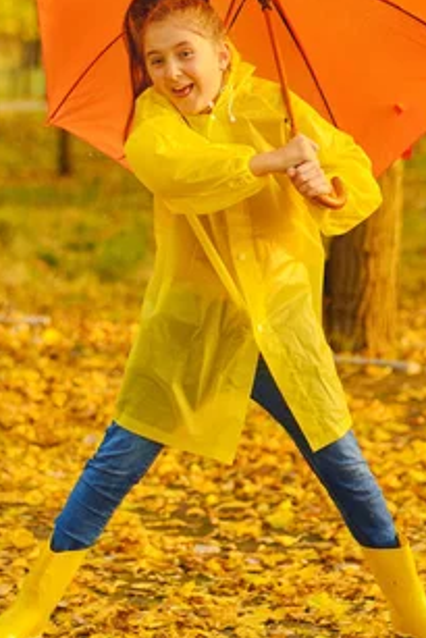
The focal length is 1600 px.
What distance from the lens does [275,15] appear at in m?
4.89

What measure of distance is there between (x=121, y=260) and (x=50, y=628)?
926 cm

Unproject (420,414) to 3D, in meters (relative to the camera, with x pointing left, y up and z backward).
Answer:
(-1.13, -0.52, -8.74)

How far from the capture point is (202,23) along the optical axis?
168 inches

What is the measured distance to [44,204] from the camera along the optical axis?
19280 mm

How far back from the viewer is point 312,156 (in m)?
4.05

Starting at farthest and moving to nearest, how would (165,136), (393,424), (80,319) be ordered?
(80,319), (393,424), (165,136)

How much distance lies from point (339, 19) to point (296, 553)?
7.87 ft

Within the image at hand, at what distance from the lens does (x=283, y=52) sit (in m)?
4.91

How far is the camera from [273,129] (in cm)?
440

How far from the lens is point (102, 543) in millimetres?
6536

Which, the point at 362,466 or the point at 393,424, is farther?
the point at 393,424

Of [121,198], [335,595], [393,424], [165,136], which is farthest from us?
[121,198]

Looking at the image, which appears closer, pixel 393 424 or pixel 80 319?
pixel 393 424

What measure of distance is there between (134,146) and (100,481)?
1.00m

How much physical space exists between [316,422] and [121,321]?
289 inches

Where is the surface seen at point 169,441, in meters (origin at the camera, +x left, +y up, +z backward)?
(0.12, -0.34, -4.46)

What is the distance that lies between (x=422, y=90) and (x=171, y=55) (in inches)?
39.7

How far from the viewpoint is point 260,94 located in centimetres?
443

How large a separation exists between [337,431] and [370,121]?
3.51ft

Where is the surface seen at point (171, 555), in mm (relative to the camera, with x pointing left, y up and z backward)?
(164, -936, -6368)

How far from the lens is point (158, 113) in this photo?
14.0 feet

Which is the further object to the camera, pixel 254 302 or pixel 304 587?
pixel 304 587
